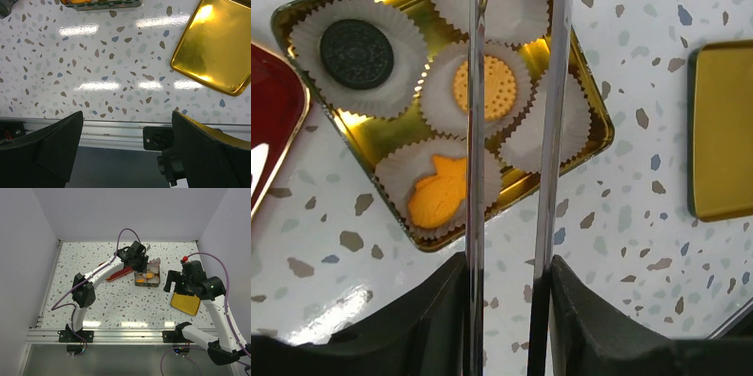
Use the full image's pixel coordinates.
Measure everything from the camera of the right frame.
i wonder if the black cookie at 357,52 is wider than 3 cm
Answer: yes
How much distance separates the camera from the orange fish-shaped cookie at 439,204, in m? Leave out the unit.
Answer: 0.277
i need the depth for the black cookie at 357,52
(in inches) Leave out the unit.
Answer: 9.7
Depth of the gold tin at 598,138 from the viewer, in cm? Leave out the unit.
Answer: 29.5
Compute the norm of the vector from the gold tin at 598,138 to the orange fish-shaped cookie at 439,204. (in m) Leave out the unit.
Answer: 0.134
